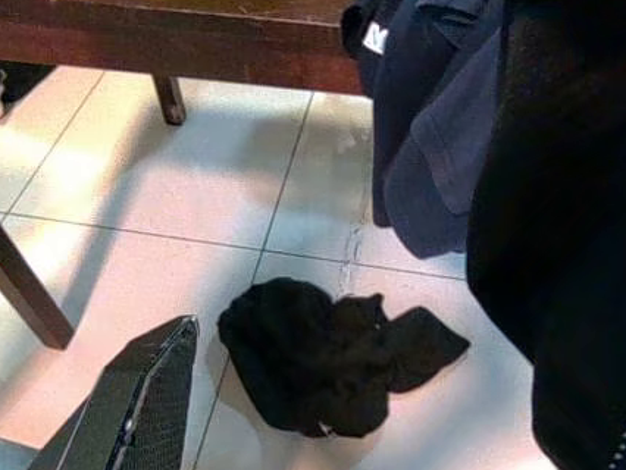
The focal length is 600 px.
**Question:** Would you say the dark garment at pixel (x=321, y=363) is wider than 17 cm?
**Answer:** yes

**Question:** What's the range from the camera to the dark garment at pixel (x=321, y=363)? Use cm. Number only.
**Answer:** 92.5

